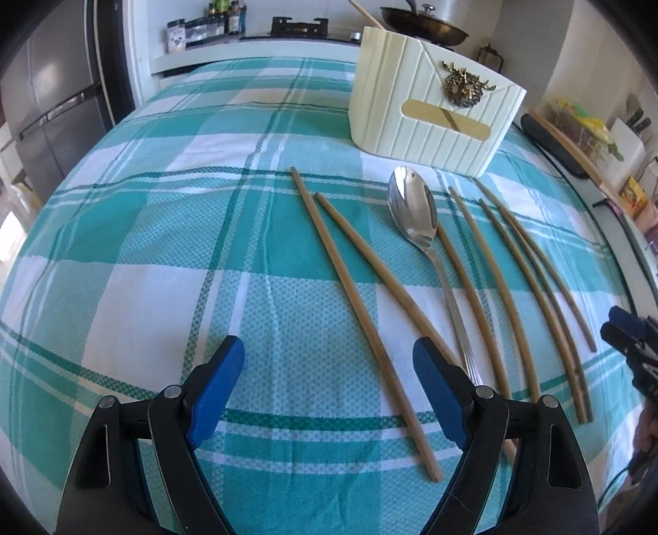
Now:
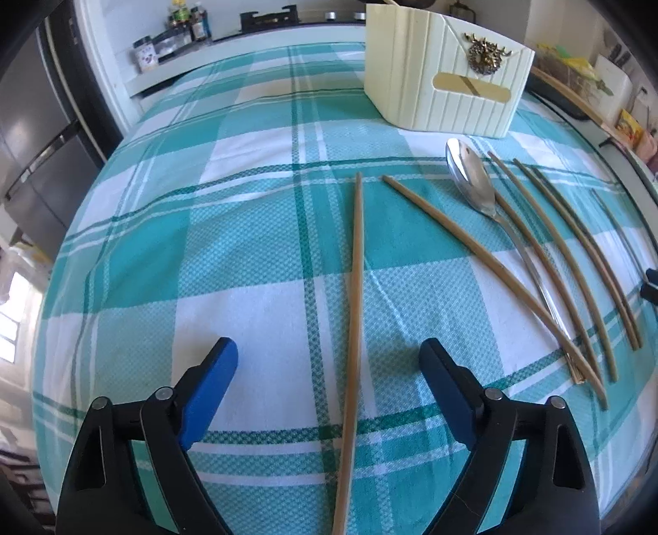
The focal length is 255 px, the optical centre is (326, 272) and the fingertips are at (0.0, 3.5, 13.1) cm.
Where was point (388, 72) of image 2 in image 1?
[362, 93]
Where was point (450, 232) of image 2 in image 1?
[363, 256]
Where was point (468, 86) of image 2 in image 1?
[447, 118]
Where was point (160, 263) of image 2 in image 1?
[112, 231]
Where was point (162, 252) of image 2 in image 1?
[117, 222]
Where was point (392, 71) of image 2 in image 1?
[364, 92]
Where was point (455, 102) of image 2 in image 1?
[425, 132]
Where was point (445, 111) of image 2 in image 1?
[412, 140]
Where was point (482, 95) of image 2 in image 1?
[458, 129]
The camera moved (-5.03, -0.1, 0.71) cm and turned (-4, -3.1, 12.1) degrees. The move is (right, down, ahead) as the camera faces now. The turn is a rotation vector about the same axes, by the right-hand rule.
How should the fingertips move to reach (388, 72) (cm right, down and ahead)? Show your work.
Same point in image 1: (362, 93)
Lens distortion: too large to triangulate
Depth: about 17.7 cm
Right of the camera: about 5.8 cm
Down from the camera: about -18.5 cm
Offset = (right, down, depth) - fingertips = (5.8, -18.5, 17.7) - (0.0, 3.5, 13.1) = (5.8, -22.0, 4.6) cm
Between the fingers? no
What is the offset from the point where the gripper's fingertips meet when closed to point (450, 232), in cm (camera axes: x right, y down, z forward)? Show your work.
Same point in image 1: (363, 256)
Lens distortion: too large to triangulate
Depth: about 14.9 cm
Right of the camera: about 8.0 cm
Down from the camera: about -2.6 cm
Offset = (right, down, depth) - fingertips = (8.0, -2.6, 14.9) - (0.0, 3.5, 13.1) = (8.0, -6.1, 1.8) cm
Between the fingers? no
